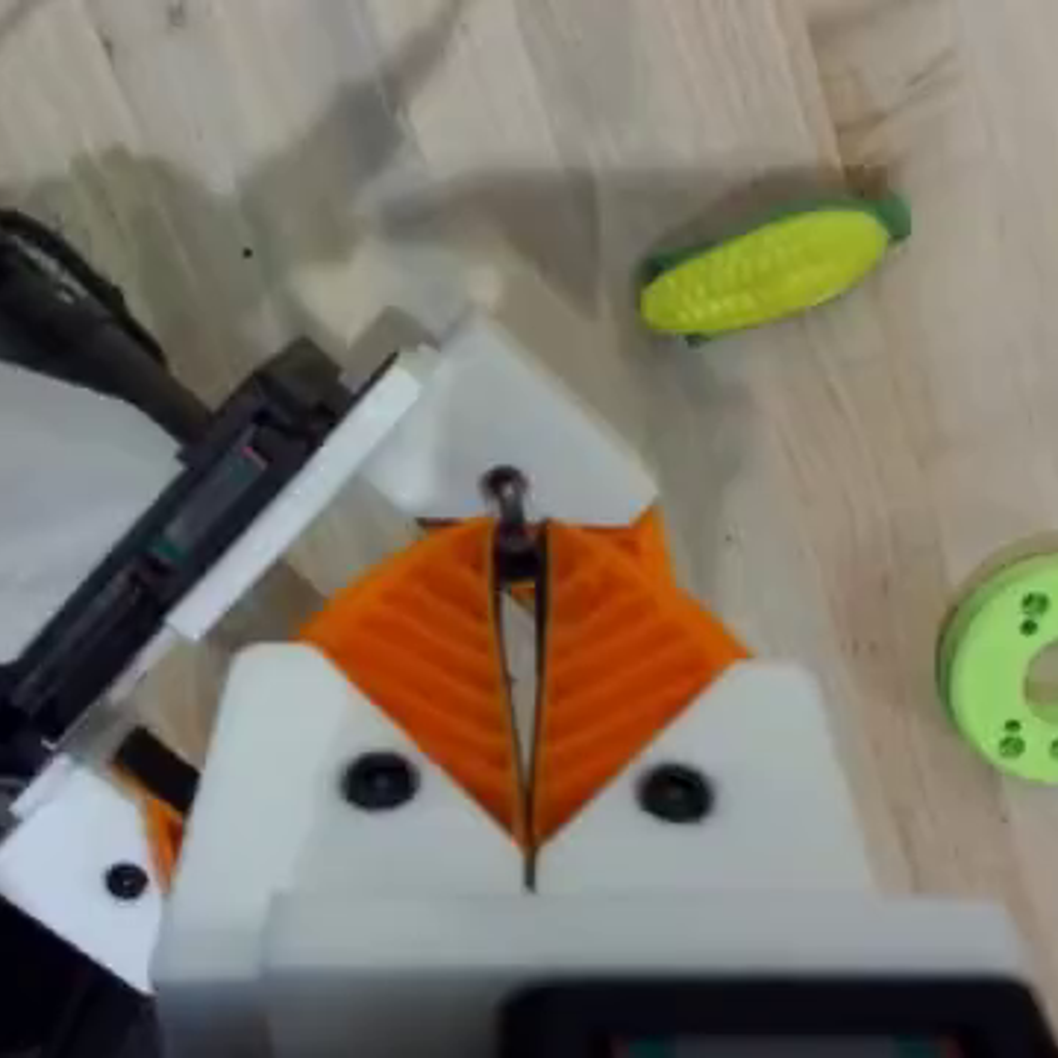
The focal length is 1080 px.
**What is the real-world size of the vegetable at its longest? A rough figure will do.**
9 centimeters

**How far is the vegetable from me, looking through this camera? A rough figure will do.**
36 centimeters

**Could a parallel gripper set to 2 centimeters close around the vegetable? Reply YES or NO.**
NO

